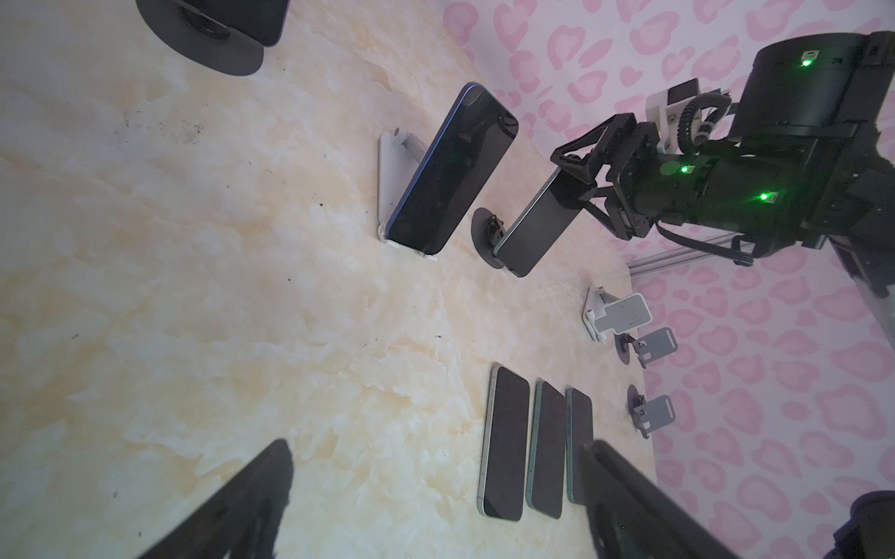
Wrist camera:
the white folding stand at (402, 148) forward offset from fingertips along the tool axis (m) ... 0.325
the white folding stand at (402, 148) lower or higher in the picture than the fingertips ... higher
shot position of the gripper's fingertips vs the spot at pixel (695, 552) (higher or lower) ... higher
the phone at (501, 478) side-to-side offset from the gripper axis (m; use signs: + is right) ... 0.075
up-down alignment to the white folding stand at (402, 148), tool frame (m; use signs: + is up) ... 0.052
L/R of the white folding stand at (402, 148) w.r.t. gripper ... left
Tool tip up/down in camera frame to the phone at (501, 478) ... down
